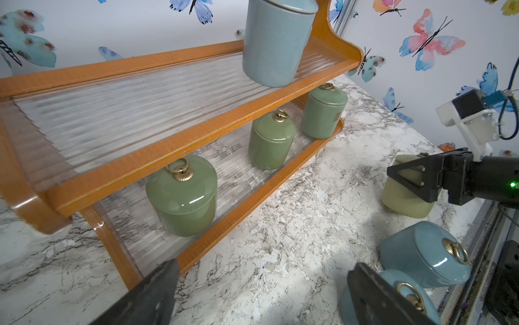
| the pale blue canister at 399,280 left/right of gripper | Right |
| Fingers up or down in cam image for the pale blue canister at 399,280 | Down |
| distance from fingertips to the green canister at 181,186 | 12.8 cm |
| the pale blue canister at 399,280 offset from the gripper tips along pointing direction | 6.2 cm |
